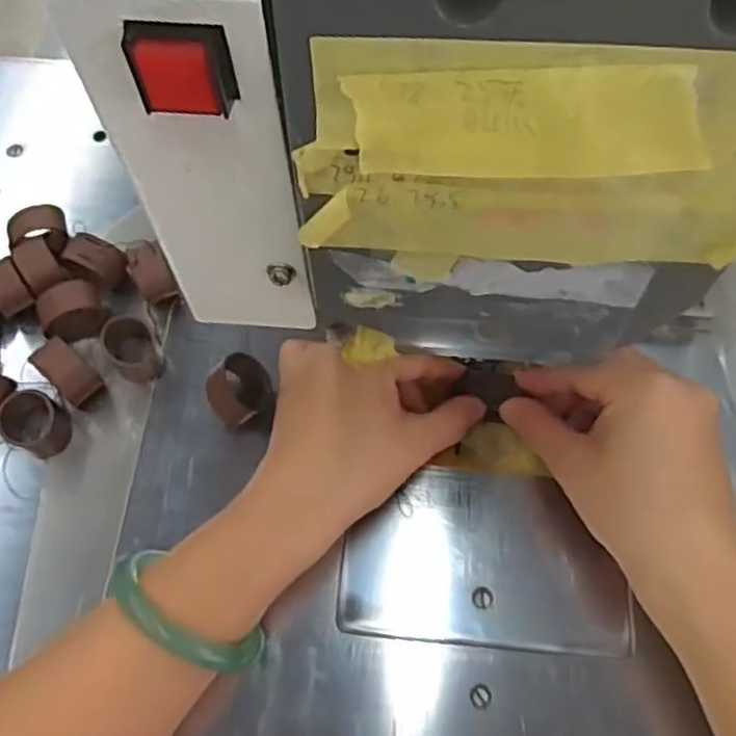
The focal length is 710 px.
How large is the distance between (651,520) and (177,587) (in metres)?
0.18

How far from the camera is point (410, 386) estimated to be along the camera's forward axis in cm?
33.3

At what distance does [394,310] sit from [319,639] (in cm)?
17.6

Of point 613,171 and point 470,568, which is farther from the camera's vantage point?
point 470,568

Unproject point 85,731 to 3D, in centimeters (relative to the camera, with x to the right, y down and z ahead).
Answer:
(-10.3, 13.2, 25.8)

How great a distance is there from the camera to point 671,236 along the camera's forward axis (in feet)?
0.55

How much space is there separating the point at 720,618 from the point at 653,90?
20.3 cm

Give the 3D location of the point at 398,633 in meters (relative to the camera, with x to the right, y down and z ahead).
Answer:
(0.014, 0.118, 0.313)

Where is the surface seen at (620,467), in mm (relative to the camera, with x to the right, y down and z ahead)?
(101, 40, 283)

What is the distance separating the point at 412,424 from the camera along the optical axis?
1.008 ft

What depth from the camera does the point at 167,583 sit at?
0.27 metres

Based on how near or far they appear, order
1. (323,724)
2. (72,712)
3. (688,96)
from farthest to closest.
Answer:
(323,724) → (72,712) → (688,96)

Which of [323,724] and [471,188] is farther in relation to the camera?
[323,724]

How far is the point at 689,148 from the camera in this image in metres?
0.15

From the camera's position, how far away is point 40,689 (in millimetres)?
251

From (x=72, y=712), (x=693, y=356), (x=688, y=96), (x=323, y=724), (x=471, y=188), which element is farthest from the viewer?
(x=693, y=356)

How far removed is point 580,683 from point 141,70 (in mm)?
288

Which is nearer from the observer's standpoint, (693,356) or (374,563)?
(374,563)

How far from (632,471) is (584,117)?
17.7 cm

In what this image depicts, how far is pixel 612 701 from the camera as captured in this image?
30.0 cm

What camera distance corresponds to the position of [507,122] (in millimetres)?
144

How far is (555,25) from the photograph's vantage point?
0.13 m
